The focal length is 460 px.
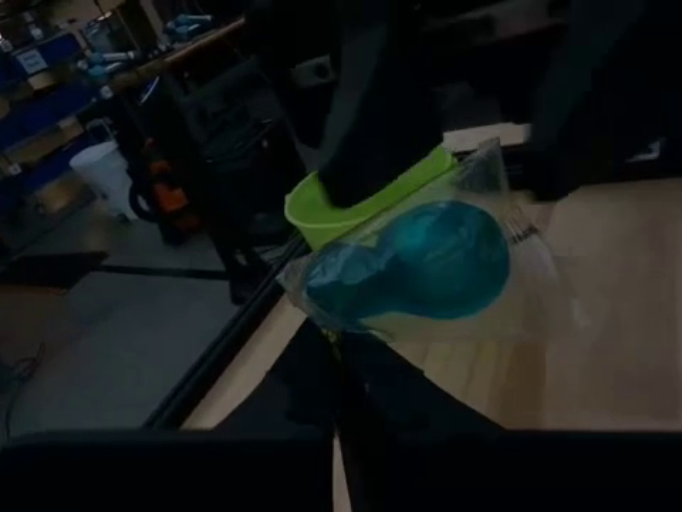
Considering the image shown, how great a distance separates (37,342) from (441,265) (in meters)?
3.019

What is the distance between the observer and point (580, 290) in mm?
376

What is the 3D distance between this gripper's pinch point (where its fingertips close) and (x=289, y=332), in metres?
0.352

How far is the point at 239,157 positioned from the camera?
7.342 ft

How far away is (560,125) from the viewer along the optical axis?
0.077m

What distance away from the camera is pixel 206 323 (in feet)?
6.836

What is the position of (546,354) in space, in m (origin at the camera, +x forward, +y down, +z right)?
(0.337, 0.070, 0.144)

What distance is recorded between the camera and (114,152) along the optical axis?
3.292 metres

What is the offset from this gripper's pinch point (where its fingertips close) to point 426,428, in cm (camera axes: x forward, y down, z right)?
(-5.0, 0.2, 1.1)

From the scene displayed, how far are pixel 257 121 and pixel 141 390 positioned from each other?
1551 mm

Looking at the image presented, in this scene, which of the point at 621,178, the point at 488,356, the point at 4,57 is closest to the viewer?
the point at 488,356

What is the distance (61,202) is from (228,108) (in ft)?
7.264

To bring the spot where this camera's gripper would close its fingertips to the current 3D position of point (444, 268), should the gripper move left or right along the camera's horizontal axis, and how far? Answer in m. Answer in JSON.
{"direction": "right", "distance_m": 0.019}

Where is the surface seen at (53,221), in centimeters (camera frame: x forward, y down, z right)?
(433.9, -34.9, -287.8)

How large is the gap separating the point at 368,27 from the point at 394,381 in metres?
0.096

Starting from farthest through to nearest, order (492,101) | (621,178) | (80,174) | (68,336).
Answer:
1. (80,174)
2. (68,336)
3. (621,178)
4. (492,101)

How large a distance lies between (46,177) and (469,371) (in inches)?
205.23

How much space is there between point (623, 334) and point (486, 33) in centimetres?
27.4

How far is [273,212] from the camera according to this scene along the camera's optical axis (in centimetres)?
250.2

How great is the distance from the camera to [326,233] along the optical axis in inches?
14.01

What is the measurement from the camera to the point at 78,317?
2557 millimetres

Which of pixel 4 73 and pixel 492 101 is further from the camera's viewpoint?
pixel 4 73

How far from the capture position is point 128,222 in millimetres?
3637

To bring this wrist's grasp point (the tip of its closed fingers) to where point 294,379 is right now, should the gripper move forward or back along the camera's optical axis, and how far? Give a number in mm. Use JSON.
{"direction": "back", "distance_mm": 38}

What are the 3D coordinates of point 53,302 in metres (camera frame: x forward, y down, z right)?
(2.876, 0.307, -1.911)

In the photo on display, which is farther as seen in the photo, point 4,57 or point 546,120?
point 4,57

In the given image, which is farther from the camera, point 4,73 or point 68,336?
point 4,73
